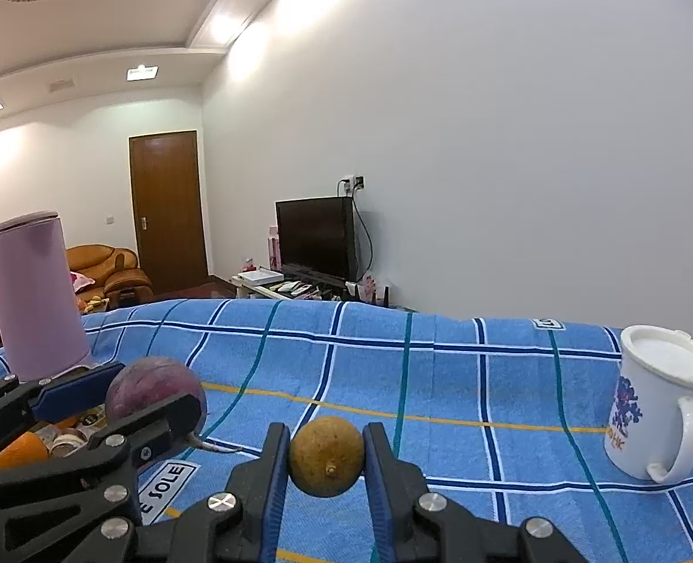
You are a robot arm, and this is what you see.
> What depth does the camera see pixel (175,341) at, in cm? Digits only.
39.7
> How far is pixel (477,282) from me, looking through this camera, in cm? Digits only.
139.7
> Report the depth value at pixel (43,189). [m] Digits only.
3.018
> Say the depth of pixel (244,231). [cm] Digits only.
333.3
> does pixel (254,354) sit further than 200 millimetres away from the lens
yes
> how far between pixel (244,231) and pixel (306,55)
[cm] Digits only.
179.3
